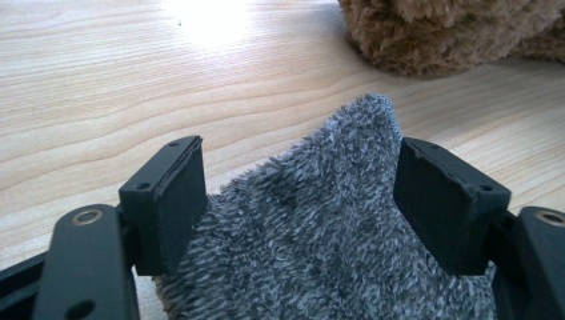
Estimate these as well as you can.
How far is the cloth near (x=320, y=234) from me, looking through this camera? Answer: approx. 0.117 m
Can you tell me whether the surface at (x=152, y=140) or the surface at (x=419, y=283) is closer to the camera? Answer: the surface at (x=419, y=283)
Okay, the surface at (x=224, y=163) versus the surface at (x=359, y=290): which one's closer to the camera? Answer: the surface at (x=359, y=290)
